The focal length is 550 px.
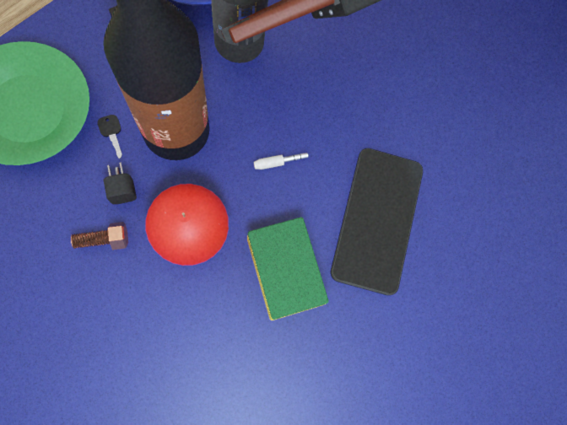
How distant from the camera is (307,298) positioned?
0.56 m

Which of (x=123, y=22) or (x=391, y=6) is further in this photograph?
(x=391, y=6)

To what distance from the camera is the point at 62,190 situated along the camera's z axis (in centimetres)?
59.9

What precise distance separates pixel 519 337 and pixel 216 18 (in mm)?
482

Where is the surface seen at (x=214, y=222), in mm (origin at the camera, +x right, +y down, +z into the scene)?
(-67, 10, 536)

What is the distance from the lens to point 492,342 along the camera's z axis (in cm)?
60.0

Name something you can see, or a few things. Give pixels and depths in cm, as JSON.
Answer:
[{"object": "plug", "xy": [278, 160], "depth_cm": 61.5}, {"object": "plate", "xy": [18, 103], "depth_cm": 61.3}, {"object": "bolt", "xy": [102, 237], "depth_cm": 57.3}, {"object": "charger", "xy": [119, 187], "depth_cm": 56.9}]

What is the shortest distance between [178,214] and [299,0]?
0.734ft

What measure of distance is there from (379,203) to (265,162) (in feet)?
0.45

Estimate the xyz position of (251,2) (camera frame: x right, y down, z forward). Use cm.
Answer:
(-3.1, -20.7, 53.8)

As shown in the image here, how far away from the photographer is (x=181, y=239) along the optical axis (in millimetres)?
525

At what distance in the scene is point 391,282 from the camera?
59.8cm

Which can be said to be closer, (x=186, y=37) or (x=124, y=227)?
(x=186, y=37)

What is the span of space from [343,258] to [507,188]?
0.720 feet

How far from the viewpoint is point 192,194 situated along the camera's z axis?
1.764ft

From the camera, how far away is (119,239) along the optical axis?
0.57m

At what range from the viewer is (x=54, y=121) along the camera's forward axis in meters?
0.61
